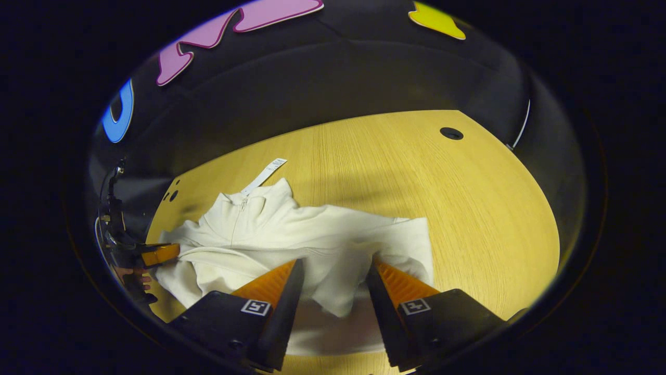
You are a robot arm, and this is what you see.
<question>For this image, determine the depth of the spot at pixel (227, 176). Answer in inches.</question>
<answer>13.7 inches</answer>
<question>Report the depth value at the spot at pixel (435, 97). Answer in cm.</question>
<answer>33.1 centimetres</answer>
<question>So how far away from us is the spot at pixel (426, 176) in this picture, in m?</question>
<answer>0.230 metres</answer>
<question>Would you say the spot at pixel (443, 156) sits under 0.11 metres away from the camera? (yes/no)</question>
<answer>No</answer>
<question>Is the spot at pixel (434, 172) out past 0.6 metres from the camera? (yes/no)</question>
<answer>No</answer>
